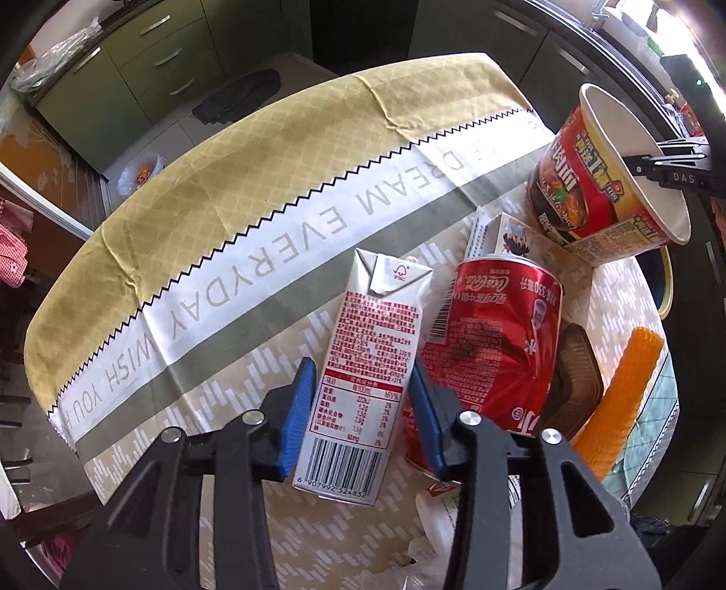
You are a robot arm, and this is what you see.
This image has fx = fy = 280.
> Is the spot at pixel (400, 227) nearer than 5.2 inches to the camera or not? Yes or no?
No
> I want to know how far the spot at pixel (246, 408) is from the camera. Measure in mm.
Close to 153 millimeters.
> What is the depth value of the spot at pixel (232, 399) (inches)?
6.0 inches from the camera.
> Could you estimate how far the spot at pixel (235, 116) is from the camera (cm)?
The spot at pixel (235, 116) sits about 108.4 centimeters away.
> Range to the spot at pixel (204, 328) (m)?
The depth is 0.162 meters.
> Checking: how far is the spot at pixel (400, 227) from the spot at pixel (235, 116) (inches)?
It's about 55.4 inches.
